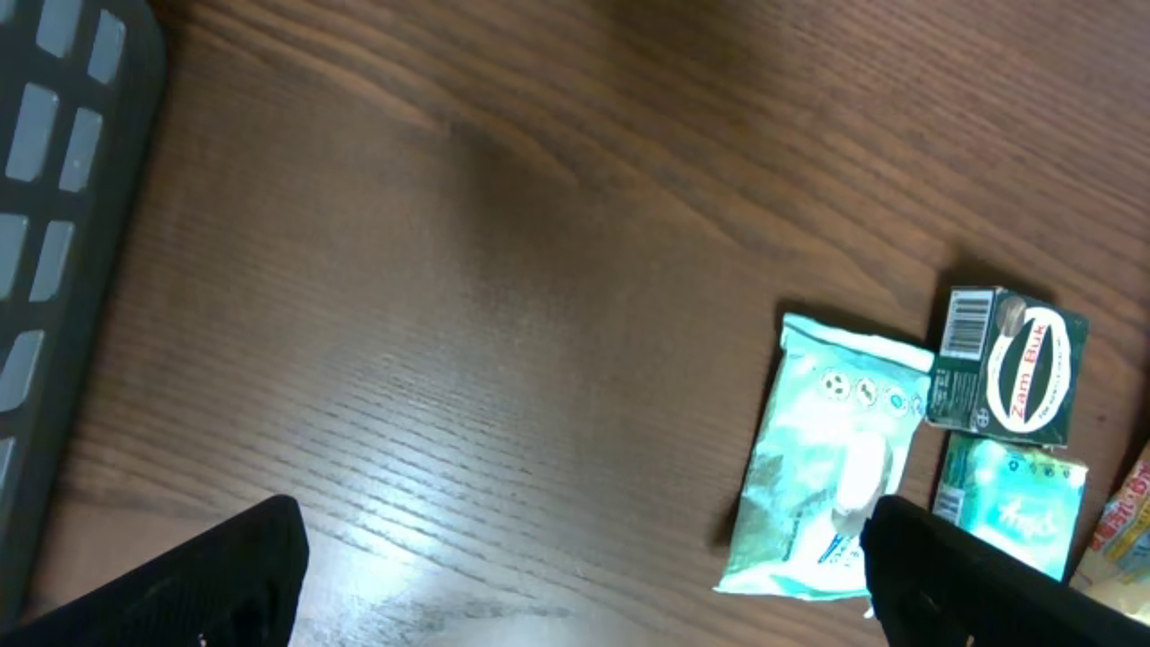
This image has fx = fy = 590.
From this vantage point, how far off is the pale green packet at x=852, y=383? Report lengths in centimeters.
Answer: Roughly 24.5 centimeters
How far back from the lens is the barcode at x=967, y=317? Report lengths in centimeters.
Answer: Roughly 25.9 centimeters
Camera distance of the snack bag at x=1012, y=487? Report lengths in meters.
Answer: Roughly 0.254 meters
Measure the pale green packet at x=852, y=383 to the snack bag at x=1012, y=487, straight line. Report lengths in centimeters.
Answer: Roughly 9.0 centimeters
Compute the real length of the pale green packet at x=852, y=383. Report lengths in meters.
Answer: Roughly 0.117 meters
